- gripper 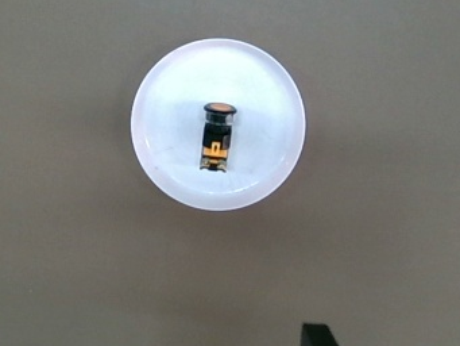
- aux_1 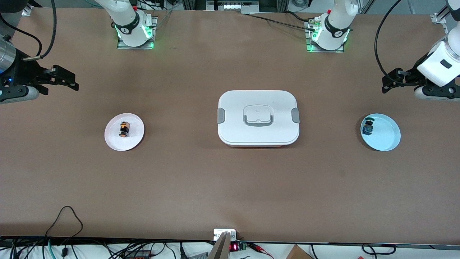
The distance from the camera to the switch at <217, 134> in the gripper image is 0.536 metres.
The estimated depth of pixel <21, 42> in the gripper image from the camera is 0.545 metres.
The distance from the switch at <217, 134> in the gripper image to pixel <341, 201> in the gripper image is 0.162 metres.
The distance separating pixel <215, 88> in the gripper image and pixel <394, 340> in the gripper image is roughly 0.359 metres.
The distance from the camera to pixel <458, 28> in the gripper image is 0.542 metres.
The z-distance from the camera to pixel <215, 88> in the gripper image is 0.551 metres.
